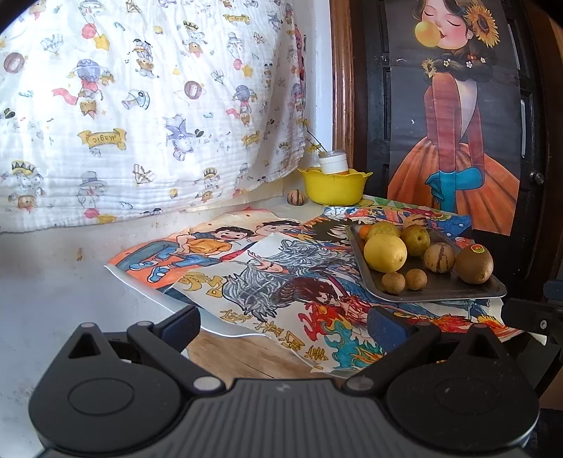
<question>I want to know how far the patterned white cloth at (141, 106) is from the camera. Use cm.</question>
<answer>Looks like 29.4 cm.</answer>
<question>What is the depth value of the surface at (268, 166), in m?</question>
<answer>Estimated at 0.631 m.</answer>
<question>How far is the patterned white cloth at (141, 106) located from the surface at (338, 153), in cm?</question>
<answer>Estimated: 54.3 cm.</answer>
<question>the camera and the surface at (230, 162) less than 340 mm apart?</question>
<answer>no</answer>
